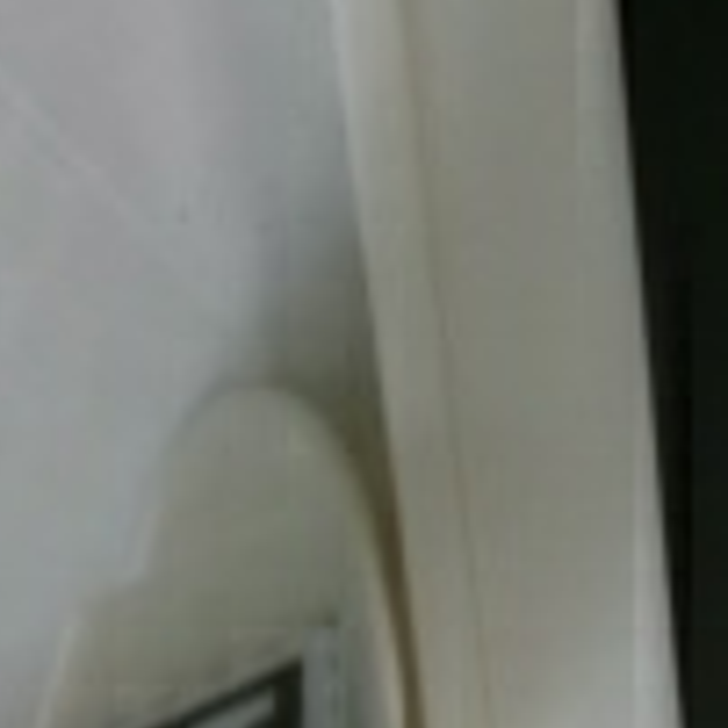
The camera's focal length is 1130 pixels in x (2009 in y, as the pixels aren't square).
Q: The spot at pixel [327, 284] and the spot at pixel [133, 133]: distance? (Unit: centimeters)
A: 3
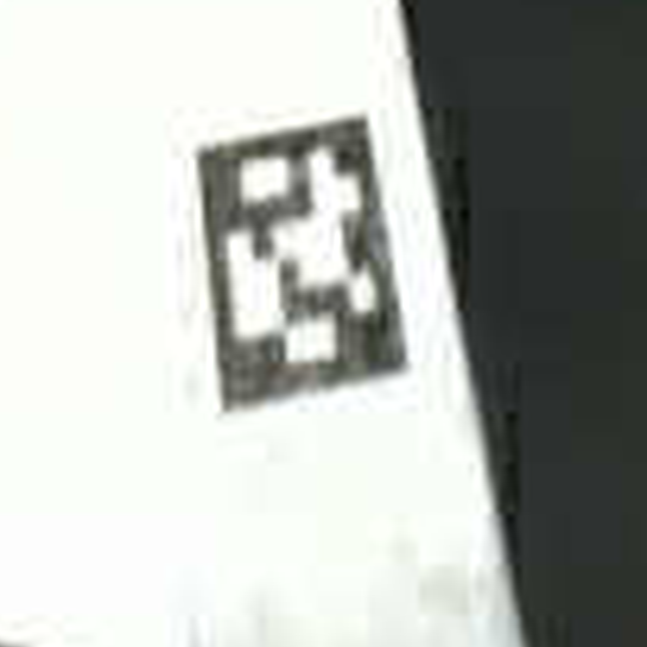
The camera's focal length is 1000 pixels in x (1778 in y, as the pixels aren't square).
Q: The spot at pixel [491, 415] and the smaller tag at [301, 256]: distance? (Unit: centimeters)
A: 4
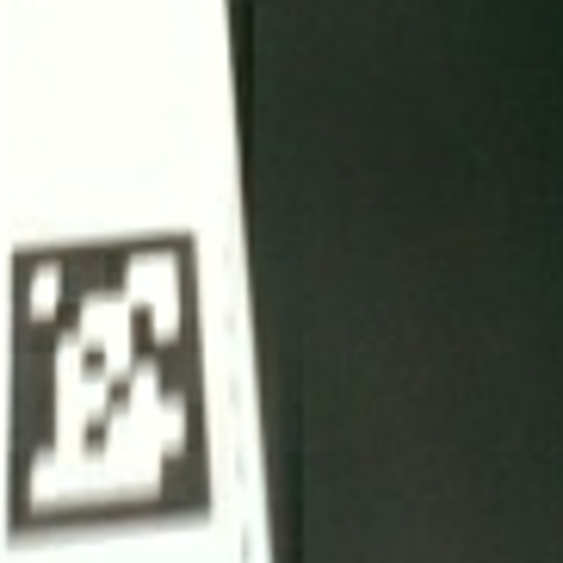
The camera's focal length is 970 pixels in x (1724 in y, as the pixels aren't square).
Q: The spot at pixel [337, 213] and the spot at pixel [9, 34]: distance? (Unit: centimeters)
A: 5
